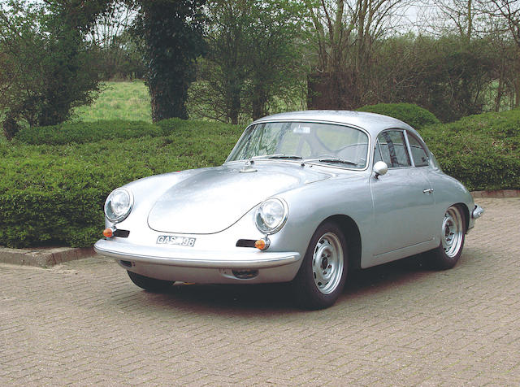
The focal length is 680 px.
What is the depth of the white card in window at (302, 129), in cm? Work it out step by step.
Edges: (292, 129), (310, 131)
Actual size ≈ 17.6 cm
Size in pixels = sqrt((310 - 292)^2 + (131 - 129)^2) = 18 px
Distance from the camera = focal length * actual size / size in pixels = 680 * 17.6 / 18 = 664.9 cm
